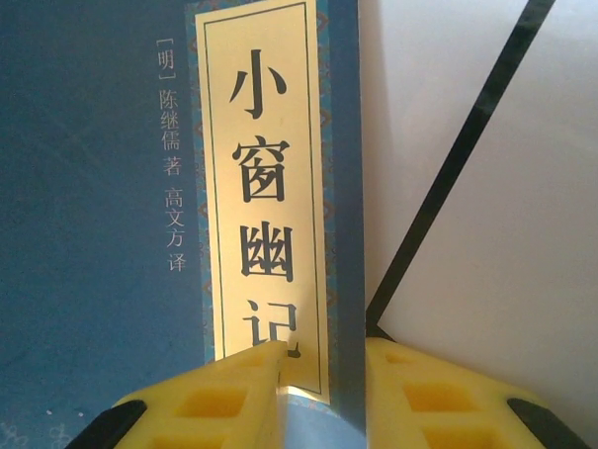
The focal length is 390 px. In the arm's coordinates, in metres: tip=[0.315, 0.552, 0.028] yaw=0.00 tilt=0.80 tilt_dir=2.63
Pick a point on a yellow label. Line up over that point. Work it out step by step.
Yellow label: pixel (258, 47)
Going straight down, the gripper lands at: (324, 359)
Gap right in the image ≈ -0.010 m
Gap up in the image ≈ 0.072 m
Image right, in the arm's axes = (cos(yaw), sin(yaw)) = (cos(0.00), sin(0.00)) = (1.000, 0.000)
Image up, in the arm's axes = (-sin(yaw), cos(yaw)) = (0.000, 1.000)
Move = gap right · image right + gap up · image up = -0.010 · (1.000, 0.000) + 0.072 · (0.000, 1.000) = (-0.010, 0.072) m
Target = tip + move = (0.315, 0.552) + (-0.010, 0.072) = (0.305, 0.624) m
Distance to move = √((-0.010)² + 0.072²) = 0.073 m
Lined up already (within 0.02 m)? 0.073 ≥ 0.02, so no
